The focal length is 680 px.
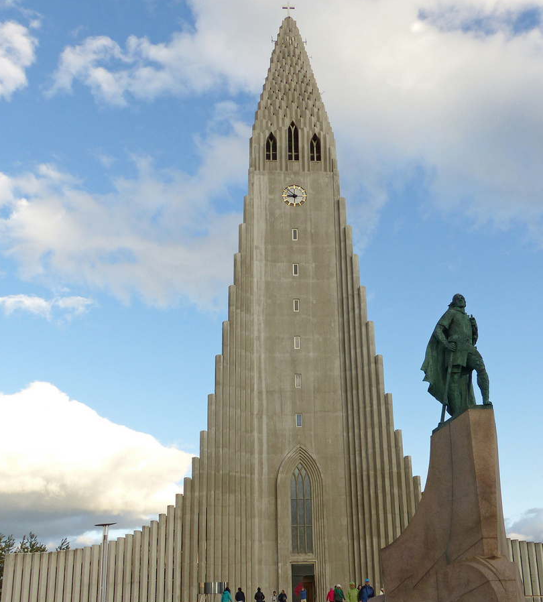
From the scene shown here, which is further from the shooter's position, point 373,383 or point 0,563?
point 0,563

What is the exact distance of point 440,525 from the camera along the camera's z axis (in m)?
12.6

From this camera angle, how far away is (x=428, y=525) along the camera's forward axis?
12.8 m

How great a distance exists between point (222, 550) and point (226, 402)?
7.62m

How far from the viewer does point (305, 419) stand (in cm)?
3768

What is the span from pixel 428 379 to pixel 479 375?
4.32 feet

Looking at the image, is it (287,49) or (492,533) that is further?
(287,49)

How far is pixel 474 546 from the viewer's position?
11.6 m

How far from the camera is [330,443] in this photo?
122ft

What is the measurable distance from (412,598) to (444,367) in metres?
4.62

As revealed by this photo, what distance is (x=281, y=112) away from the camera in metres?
45.3

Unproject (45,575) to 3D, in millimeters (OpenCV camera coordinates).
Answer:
(-11541, 14008, 34531)

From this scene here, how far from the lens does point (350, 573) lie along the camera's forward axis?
35091 mm

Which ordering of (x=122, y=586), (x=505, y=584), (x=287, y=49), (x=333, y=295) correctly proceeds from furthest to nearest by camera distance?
(x=287, y=49) → (x=333, y=295) → (x=122, y=586) → (x=505, y=584)

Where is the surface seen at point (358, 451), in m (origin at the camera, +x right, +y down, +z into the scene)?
(4.75, 8.17, 36.60)

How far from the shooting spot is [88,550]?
34733 millimetres

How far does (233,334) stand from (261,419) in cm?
507

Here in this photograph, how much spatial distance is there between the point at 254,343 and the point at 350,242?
8665 mm

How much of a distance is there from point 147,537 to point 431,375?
25.0 meters

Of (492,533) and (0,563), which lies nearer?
(492,533)

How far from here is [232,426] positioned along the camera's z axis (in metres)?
36.8

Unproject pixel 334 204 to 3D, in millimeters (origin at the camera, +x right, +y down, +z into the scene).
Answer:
(3956, -6106, 42630)

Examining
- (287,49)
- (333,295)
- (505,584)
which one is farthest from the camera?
(287,49)
